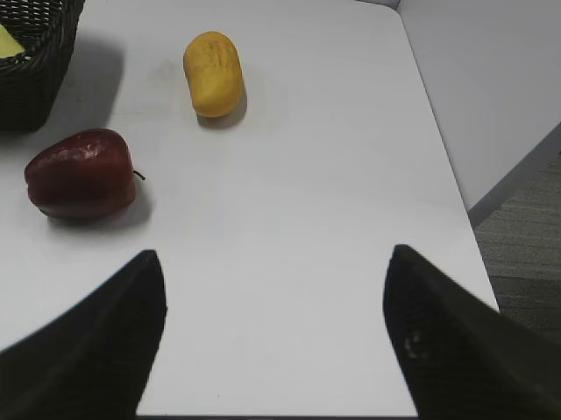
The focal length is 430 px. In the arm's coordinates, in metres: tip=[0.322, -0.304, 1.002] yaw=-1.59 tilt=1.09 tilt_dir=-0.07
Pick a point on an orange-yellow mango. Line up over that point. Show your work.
Orange-yellow mango: pixel (213, 73)
Spot straight below the gripper: below the image
Error right in the image ≈ -0.045 m
Error up in the image ≈ 0.343 m
Image right, in the arm's axes = (cos(yaw), sin(yaw)) = (cos(-1.59), sin(-1.59)) = (-0.019, -1.000)
Image up, in the arm's axes = (-sin(yaw), cos(yaw)) = (1.000, -0.019)
Move = error right × image right + error up × image up = -0.045 × (-0.019, -1.000) + 0.343 × (1.000, -0.019) = (0.344, 0.038) m
Goal = tip + move = (0.322, -0.304) + (0.344, 0.038) = (0.666, -0.266) m
Length of the move = √(0.344² + 0.038²) = 0.346 m
Lined up already (within 0.02 m)? 0.346 ≥ 0.02, so no
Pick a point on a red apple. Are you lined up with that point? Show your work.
Red apple: pixel (81, 173)
Spot straight below the gripper: below the image
Error right in the image ≈ -0.137 m
Error up in the image ≈ 0.175 m
Image right, in the arm's axes = (cos(yaw), sin(yaw)) = (cos(-1.59), sin(-1.59)) = (-0.019, -1.000)
Image up, in the arm's axes = (-sin(yaw), cos(yaw)) = (1.000, -0.019)
Move = error right × image right + error up × image up = -0.137 × (-0.019, -1.000) + 0.175 × (1.000, -0.019) = (0.178, 0.134) m
Goal = tip + move = (0.322, -0.304) + (0.178, 0.134) = (0.500, -0.170) m
Length of the move = √(0.178² + 0.134²) = 0.223 m
Lined up (within 0.02 m)? 0.223 ≥ 0.02, so no
